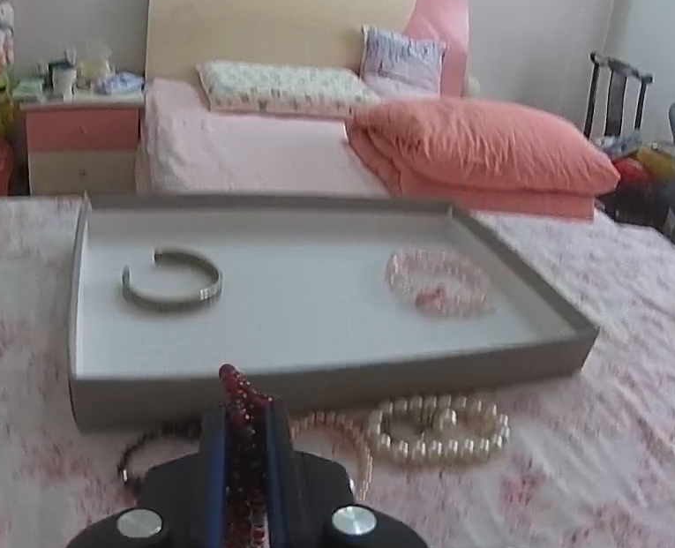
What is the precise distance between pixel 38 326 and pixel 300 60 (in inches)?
84.73

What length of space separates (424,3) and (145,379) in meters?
2.49

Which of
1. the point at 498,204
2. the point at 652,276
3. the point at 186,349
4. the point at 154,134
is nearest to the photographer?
the point at 186,349

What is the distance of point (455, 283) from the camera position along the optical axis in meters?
0.42

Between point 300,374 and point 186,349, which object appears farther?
point 186,349

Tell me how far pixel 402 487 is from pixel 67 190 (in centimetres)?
198.3

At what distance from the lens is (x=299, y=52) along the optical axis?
7.195 ft

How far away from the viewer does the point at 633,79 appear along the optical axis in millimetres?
2472

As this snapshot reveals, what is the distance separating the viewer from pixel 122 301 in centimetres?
32.0

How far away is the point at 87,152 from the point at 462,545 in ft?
6.45

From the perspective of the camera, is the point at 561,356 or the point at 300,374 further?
the point at 561,356

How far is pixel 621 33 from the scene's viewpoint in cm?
270.7

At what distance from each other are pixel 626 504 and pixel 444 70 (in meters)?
2.45

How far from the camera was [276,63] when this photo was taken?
218.5 centimetres

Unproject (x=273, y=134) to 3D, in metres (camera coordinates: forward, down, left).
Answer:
(1.676, -0.443, 0.194)

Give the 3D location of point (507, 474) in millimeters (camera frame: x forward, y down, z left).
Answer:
(262, 103, -92)

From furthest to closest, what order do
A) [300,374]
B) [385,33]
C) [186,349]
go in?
[385,33] > [186,349] > [300,374]

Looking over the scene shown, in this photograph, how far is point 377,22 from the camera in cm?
224.1

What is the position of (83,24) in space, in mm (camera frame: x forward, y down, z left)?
(1875, -1041, 999)

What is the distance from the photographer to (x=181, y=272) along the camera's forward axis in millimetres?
359

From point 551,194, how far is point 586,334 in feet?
3.96

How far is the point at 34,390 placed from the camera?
0.24m
